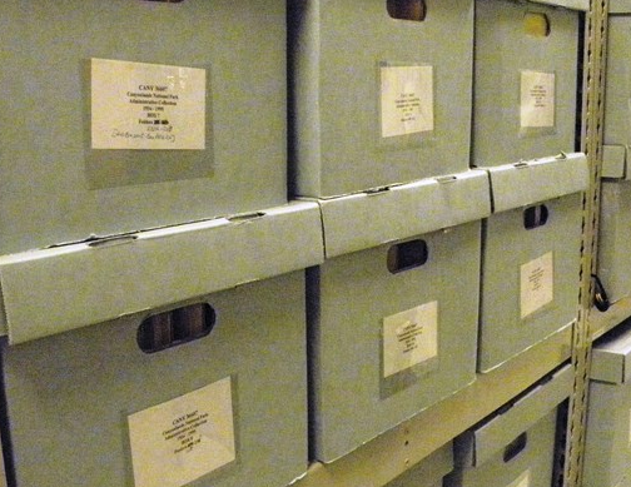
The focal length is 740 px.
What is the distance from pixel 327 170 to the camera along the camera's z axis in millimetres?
673

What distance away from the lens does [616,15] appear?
3.87ft

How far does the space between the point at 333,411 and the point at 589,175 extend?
641mm

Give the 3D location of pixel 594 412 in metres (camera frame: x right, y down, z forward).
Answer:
(0.49, 0.30, 1.30)

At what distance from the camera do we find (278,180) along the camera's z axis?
647 millimetres

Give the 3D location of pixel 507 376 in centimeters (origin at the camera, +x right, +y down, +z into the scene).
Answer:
(26, 18, 101)

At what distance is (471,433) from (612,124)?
580 mm

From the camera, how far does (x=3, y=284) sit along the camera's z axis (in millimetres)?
443

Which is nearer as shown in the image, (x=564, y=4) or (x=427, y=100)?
(x=427, y=100)

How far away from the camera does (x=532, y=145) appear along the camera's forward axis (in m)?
1.00

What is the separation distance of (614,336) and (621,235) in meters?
0.22

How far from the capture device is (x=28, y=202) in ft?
1.54

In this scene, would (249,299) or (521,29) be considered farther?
(521,29)

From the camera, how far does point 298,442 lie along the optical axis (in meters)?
0.69

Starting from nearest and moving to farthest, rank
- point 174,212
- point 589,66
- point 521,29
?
point 174,212, point 521,29, point 589,66

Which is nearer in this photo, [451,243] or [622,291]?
[451,243]

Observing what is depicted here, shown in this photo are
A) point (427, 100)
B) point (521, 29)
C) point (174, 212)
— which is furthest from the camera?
point (521, 29)

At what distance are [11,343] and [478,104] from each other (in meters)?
0.63

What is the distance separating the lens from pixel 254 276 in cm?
59

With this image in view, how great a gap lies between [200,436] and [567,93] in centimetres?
77

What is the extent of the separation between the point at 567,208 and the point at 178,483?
0.75 metres

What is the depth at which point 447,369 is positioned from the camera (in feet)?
2.87

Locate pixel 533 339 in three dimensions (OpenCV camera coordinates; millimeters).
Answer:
(310, 137, 1048)
